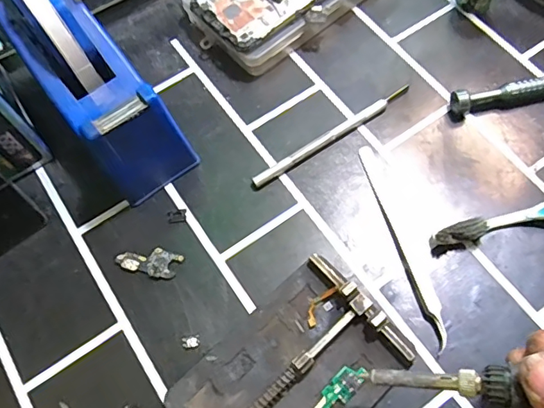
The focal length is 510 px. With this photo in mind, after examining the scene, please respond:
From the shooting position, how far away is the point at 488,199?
340mm

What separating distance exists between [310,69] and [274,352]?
222mm

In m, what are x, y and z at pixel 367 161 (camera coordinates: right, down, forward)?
(0.069, -0.030, 0.359)

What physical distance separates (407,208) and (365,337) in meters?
0.093

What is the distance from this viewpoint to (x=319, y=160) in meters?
0.366

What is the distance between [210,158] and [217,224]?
54 mm

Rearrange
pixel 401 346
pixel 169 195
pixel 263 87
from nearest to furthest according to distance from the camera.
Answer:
pixel 401 346, pixel 169 195, pixel 263 87

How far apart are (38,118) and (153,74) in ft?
0.301

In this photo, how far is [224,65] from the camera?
16.16 inches

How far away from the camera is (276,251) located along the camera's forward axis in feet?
1.118

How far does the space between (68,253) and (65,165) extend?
72 mm

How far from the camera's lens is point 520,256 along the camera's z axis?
0.323 m

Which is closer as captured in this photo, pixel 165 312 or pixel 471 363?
pixel 471 363

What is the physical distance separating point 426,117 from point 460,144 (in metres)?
0.033

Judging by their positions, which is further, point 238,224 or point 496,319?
point 238,224

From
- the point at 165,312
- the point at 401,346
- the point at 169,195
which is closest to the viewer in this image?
the point at 401,346

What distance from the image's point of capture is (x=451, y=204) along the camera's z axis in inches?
13.36

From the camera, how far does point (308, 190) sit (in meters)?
0.356

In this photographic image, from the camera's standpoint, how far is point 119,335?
0.325 meters

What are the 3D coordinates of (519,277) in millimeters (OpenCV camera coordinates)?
(160, 47, 317)

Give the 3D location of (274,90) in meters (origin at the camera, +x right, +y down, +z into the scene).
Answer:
(0.002, -0.089, 0.397)

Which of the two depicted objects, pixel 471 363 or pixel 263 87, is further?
pixel 263 87

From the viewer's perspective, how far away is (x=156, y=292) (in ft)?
1.097
